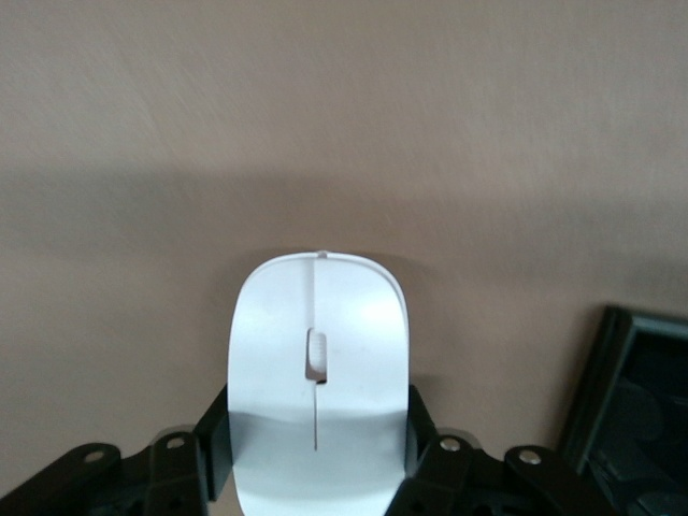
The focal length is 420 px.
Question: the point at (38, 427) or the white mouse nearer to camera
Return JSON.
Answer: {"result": "white mouse"}

